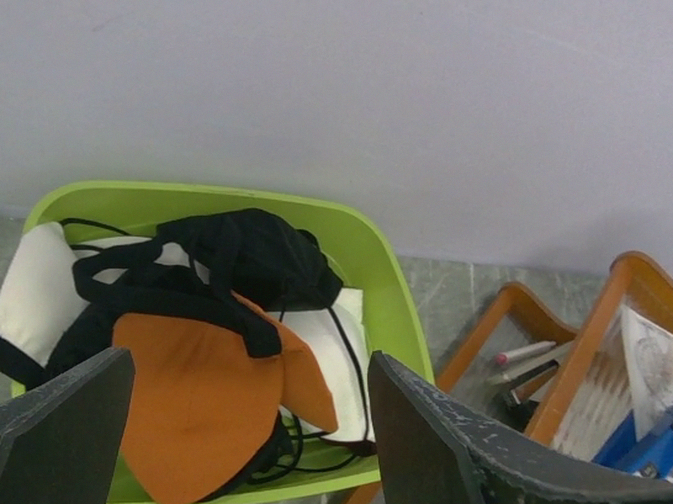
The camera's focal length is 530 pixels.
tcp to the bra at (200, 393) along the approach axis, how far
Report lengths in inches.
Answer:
4.1
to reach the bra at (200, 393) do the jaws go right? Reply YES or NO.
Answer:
NO
